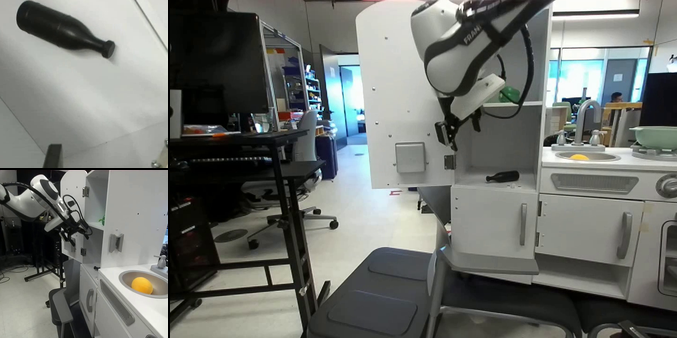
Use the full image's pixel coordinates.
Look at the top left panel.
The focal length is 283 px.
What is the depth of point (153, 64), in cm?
28.4
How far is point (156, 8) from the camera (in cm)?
26.5
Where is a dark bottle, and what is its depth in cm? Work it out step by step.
Position in the image: (59, 29)
Edge pixels: (17, 10), (113, 52)
Span in pixels = √((113 - 17)² + (52 - 10)²) = 105 px
True span ≈ 11.3 cm
Depth = focal length × true span / span in pixels = 283 × 11.3 / 105 = 30.5 cm
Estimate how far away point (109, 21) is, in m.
0.283
